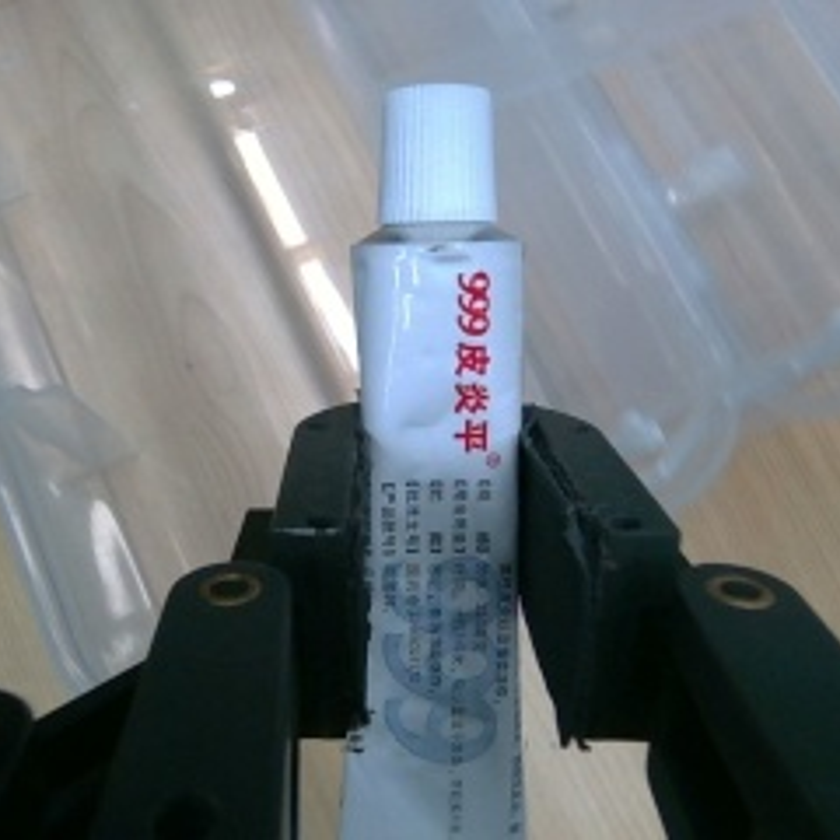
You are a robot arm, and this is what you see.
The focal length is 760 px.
Tell me how wide the ribbed white screw cap is. Tell me briefly.
Answer:
Roughly 0.013 m.
How long would a straight line from the ribbed white screw cap at pixel (435, 187) to the small white tube at pixel (435, 267) be? Answer in a sentence.
Answer:
That's roughly 0.011 m.
Guess how far the ribbed white screw cap is from the lens. Tell me briefly.
Answer:
0.095 m or so.
Can you tell how far the small white tube is from the camera? Tell me briefly.
Answer:
About 0.092 m.
